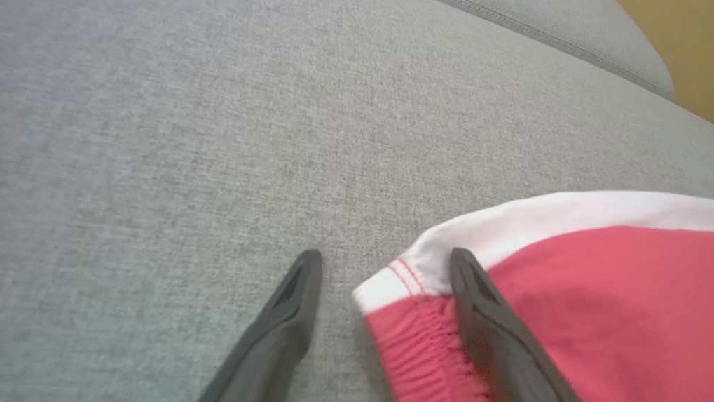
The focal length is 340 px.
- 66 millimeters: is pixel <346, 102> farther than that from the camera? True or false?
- True.
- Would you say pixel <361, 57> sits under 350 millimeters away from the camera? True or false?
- True.
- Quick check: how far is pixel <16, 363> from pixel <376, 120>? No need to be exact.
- 132 millimeters.
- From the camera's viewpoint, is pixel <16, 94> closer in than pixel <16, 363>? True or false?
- False.
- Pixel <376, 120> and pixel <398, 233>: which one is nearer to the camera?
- Pixel <398, 233>.
